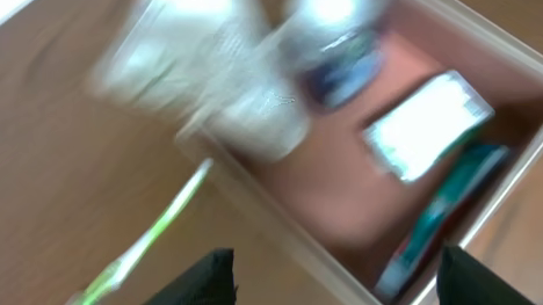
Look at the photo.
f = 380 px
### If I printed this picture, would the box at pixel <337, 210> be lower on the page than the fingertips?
No.

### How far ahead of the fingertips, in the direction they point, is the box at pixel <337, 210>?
18.9 centimetres.

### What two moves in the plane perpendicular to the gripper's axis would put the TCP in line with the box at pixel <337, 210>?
Right by 0.8 centimetres, then down by 13.0 centimetres.

